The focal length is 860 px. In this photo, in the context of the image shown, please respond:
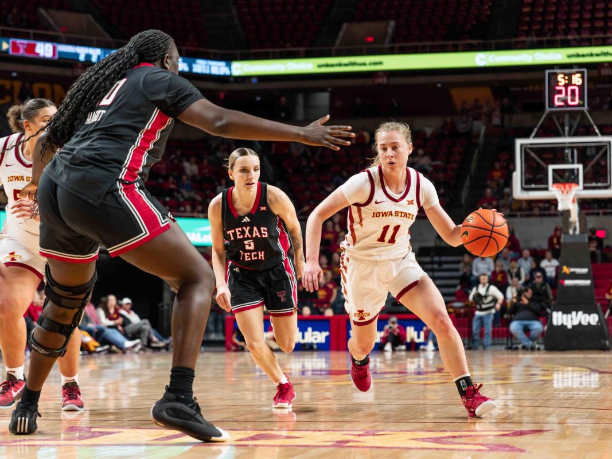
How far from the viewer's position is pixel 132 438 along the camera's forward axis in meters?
4.42

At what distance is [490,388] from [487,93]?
74.9 feet

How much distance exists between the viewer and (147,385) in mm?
8537

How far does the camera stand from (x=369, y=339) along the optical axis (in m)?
6.35

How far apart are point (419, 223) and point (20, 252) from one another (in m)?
19.2

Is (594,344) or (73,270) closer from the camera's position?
(73,270)

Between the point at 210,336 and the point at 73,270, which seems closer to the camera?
the point at 73,270

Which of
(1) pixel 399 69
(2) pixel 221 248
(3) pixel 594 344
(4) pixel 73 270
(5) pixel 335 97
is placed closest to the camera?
(4) pixel 73 270

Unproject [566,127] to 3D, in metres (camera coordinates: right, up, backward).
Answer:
(5.54, 2.16, -18.26)

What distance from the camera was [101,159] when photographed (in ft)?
13.3

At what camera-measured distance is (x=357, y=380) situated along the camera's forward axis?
6.67 metres

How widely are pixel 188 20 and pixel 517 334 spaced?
663 inches

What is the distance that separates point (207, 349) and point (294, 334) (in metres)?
12.2

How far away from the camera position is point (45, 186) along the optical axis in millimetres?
4177

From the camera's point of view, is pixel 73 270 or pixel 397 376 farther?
pixel 397 376

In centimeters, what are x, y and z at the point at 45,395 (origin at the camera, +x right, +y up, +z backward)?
(-218, -138, -725)

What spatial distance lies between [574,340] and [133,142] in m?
12.8

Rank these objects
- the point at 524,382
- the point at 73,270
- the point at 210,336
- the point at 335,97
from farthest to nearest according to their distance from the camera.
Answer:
the point at 335,97
the point at 210,336
the point at 524,382
the point at 73,270

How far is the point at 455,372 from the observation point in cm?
556

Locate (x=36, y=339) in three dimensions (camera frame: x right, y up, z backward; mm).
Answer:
(-1453, -593, -4687)

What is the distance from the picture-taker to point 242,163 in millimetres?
6362

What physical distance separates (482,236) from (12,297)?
10.6 ft

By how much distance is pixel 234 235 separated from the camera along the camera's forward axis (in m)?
6.57
